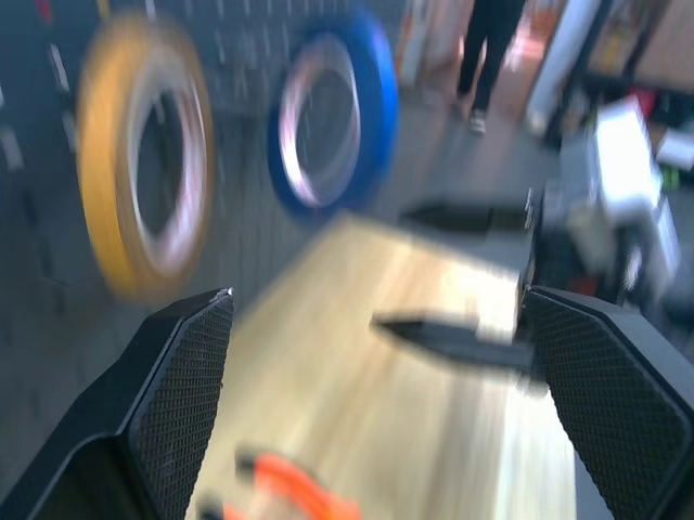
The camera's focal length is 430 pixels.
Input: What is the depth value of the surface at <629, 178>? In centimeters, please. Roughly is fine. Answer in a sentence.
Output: The camera sees the surface at <629, 178> at a depth of 14 cm.
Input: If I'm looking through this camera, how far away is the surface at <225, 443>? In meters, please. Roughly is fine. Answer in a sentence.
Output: The distance between the lens and the surface at <225, 443> is 0.29 m.
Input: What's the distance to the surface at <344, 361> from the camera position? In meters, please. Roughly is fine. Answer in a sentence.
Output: The surface at <344, 361> has a depth from the camera of 0.36 m.
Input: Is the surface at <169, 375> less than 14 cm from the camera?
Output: yes
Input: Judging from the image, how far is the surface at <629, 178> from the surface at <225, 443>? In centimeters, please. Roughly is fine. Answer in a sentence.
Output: Measured in 3D, the distance from the surface at <629, 178> to the surface at <225, 443> is 28 cm.
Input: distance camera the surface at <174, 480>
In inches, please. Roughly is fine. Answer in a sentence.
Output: The distance between the lens and the surface at <174, 480> is 3 in.
